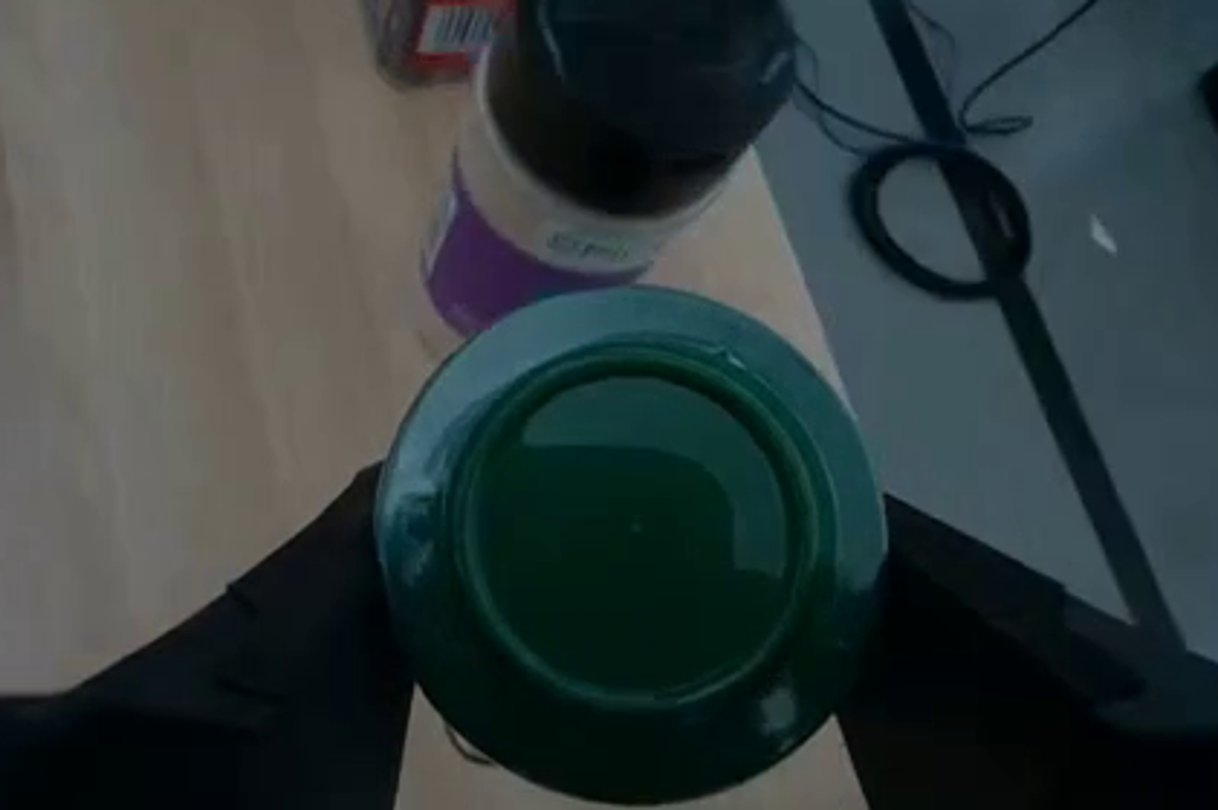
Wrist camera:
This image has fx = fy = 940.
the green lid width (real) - 4 cm
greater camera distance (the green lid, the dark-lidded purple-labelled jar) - The dark-lidded purple-labelled jar
